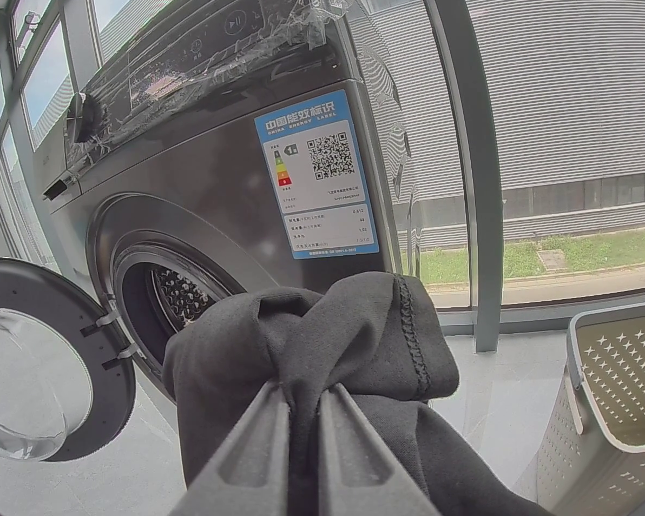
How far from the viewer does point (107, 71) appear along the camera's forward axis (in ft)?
0.656

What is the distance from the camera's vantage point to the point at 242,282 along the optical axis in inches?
10.36

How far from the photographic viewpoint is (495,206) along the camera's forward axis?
1.983 ft

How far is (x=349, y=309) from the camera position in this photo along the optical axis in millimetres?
95

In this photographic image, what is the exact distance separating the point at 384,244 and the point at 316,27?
0.143 meters

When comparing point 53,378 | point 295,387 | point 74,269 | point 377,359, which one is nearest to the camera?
point 295,387

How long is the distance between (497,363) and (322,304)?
2.850 ft

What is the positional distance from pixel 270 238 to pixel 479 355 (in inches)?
32.73

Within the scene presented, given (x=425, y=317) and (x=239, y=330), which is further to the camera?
(x=425, y=317)

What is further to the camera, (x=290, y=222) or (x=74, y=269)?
(x=74, y=269)

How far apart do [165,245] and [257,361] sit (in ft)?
0.858

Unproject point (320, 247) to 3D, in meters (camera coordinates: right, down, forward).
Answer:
(-0.002, -0.008, 0.206)

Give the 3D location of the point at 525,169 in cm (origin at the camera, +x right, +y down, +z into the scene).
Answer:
(55.5, -22.7, 65.3)

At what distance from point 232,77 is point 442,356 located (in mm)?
201

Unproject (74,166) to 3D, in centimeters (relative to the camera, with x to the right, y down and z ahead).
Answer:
(-31.8, -11.2, 26.8)

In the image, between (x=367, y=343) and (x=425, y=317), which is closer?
(x=367, y=343)

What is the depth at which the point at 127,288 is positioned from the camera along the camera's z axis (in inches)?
15.20

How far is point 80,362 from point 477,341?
3.218 feet

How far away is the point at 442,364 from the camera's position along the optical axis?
0.106 m

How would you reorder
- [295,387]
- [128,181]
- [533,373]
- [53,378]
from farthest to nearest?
1. [533,373]
2. [53,378]
3. [128,181]
4. [295,387]

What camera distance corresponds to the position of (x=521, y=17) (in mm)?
455

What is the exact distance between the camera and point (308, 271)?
0.723 feet

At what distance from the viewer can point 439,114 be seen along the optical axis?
658 mm
